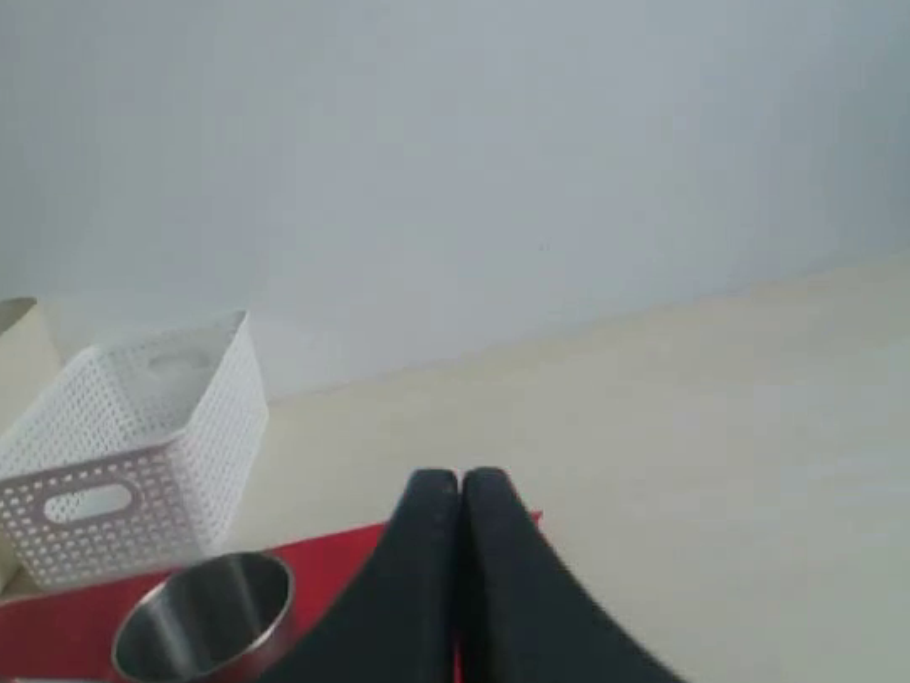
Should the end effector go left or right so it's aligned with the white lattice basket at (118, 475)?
left
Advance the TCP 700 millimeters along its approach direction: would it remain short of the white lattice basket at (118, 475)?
Nope.
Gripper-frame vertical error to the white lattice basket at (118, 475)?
206 millimeters down.
